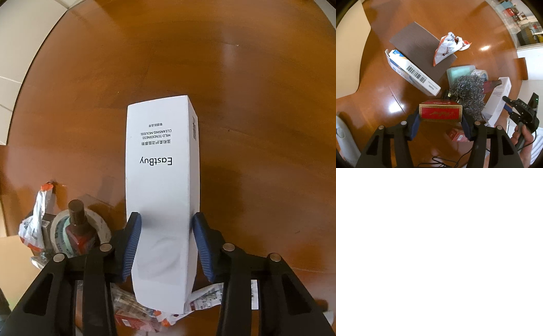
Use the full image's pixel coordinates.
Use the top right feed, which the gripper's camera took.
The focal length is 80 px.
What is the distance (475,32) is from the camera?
0.723 feet

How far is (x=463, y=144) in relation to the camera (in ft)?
0.725

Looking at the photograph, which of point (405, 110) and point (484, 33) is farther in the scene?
point (484, 33)

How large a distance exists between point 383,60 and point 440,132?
228 millimetres

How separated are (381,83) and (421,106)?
0.117m

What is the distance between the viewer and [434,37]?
0.149 meters

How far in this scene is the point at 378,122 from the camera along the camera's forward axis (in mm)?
135

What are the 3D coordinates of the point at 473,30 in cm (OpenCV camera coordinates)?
(12.3, -20.8, 21.6)

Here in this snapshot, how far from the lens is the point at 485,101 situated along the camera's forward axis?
0.241 metres

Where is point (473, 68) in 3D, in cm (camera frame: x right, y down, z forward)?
(8.7, -4.6, 18.4)

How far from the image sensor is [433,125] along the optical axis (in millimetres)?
184

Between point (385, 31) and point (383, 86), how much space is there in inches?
5.51

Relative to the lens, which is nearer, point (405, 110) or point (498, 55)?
point (405, 110)

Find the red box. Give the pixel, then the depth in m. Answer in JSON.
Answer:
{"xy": [440, 113], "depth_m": 0.091}

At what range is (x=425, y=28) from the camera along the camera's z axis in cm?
16.4

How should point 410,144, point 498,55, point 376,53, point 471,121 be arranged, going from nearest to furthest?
point 471,121
point 376,53
point 410,144
point 498,55

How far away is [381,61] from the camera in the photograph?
0.135 m

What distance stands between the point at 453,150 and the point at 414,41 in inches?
13.32

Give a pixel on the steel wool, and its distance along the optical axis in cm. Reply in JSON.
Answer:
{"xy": [466, 94], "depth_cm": 15.1}
